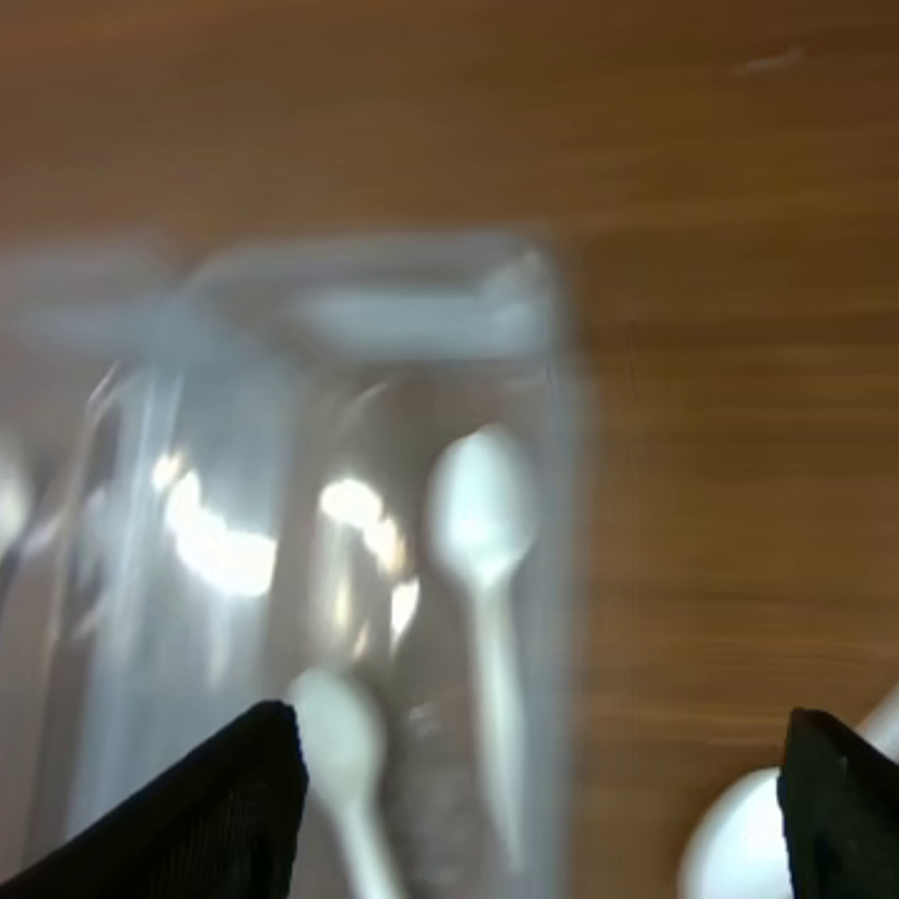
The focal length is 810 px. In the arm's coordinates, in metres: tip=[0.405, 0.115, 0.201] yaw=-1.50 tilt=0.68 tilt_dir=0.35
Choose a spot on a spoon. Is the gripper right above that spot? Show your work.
Spoon: at (483, 500)
Going straight down, the gripper lands at: (671, 665)
Gap right in the picture ≈ -0.074 m
Gap up in the picture ≈ 0.063 m
Picture right, in the arm's axes = (cos(yaw), sin(yaw)) = (cos(-1.50), sin(-1.50)) = (0.071, -0.997)
Picture up, in the arm's axes = (-sin(yaw), cos(yaw)) = (0.997, 0.071)
Move = gap right · picture right + gap up · picture up = -0.074 · (0.071, -0.997) + 0.063 · (0.997, 0.071) = (0.058, 0.078) m
New position = tip + move = (0.405, 0.115) + (0.058, 0.078) = (0.463, 0.193) m
Distance to move = √(0.058² + 0.078²) = 0.097 m
Lined up (within 0.02 m)? 0.097 ≥ 0.02, so no
